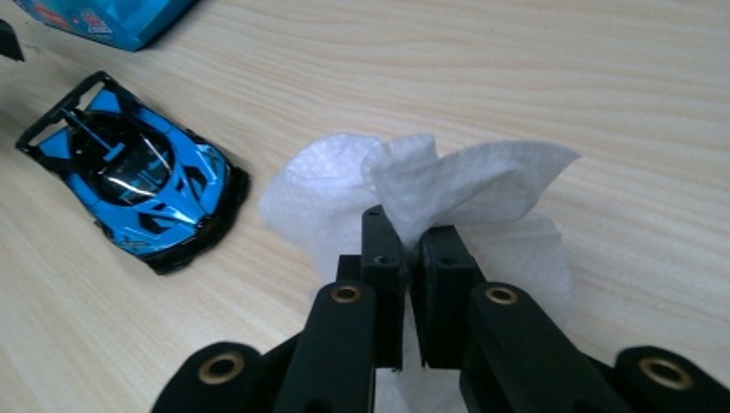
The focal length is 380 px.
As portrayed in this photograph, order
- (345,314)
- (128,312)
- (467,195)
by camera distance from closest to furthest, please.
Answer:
(345,314), (467,195), (128,312)

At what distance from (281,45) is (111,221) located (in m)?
0.156

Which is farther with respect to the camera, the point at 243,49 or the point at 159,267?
the point at 243,49

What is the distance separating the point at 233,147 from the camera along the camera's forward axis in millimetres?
220

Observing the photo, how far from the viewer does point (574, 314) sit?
0.418 feet

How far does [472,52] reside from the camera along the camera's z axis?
0.207 meters

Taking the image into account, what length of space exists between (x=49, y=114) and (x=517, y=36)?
0.926 feet

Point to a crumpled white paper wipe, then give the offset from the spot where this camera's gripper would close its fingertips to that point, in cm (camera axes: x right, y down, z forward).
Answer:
(414, 195), offset (0.3, -0.9, -2.2)

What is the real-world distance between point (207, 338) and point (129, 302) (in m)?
0.053

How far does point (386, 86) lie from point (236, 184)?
98 millimetres

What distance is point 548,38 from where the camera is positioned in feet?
0.647

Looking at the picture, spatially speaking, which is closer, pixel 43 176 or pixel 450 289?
pixel 450 289

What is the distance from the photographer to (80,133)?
21.5 centimetres

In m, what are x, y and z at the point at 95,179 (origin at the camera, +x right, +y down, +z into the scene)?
(-0.144, -0.014, 0.200)

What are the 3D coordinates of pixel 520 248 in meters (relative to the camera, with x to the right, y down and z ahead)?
(0.046, 0.012, 0.109)

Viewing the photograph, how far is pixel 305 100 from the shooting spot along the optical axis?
22.3 centimetres

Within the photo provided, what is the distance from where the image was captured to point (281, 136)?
21.3cm

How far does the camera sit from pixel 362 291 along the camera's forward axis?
70mm
